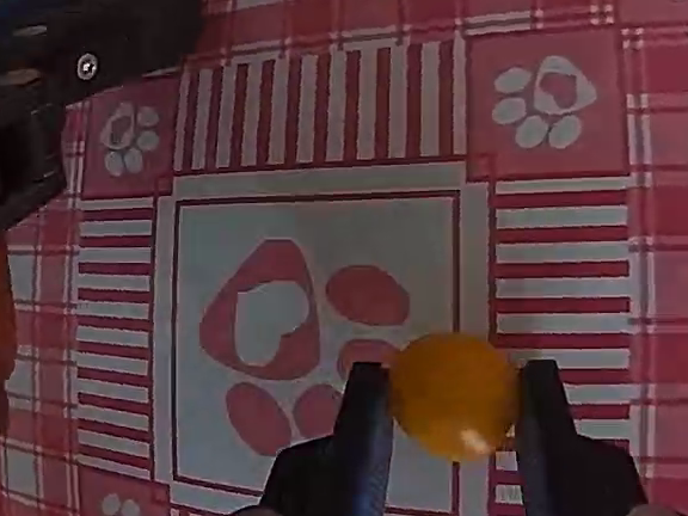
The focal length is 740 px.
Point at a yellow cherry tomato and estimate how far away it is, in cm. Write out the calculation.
Pixel: (450, 386)
Endpoints: (453, 332), (453, 460)
Apparent span = 460 − 332 = 128 px
Physical span ≈ 2.1 cm
Depth = focal length × physical span ÷ apparent span = 740 × 2.1 ÷ 128 = 12.1 cm
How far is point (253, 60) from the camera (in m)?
0.15
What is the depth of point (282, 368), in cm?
14.3
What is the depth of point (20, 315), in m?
0.17
